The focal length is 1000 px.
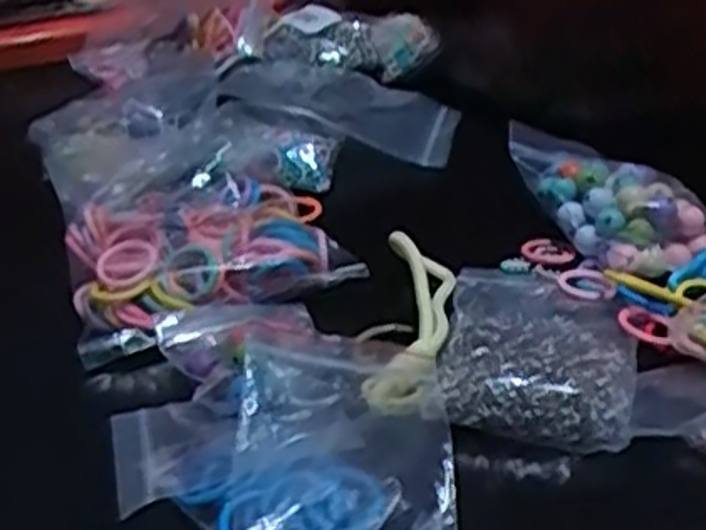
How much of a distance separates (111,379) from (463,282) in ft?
0.491

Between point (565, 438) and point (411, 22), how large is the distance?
0.341 metres

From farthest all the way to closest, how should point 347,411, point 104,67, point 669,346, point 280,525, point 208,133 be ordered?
point 104,67, point 208,133, point 669,346, point 347,411, point 280,525

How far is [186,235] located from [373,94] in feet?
0.670

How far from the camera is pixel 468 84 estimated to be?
59.0 centimetres

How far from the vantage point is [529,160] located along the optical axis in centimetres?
46.5

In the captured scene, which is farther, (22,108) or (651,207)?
(22,108)

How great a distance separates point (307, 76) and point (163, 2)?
0.106 meters

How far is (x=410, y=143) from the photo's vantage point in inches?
21.02

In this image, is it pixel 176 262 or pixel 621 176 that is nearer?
pixel 176 262

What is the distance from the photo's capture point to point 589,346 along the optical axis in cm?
37.1

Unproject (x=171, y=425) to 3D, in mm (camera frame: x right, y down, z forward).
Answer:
(-64, 56, 355)

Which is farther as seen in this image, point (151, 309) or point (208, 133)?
point (208, 133)

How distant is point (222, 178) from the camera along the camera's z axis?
46.1cm

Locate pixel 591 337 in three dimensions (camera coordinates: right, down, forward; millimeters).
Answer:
(90, 28, 379)

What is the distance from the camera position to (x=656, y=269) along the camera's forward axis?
418 mm

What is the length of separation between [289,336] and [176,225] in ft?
0.333

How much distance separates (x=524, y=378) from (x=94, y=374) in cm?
16.4

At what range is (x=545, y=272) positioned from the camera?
0.431 metres

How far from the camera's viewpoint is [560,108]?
1.867ft

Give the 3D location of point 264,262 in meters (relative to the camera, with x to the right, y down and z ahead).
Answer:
(-0.036, -0.001, 0.410)

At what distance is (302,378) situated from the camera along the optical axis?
33.9 cm

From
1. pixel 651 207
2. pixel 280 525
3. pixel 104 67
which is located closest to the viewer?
pixel 280 525
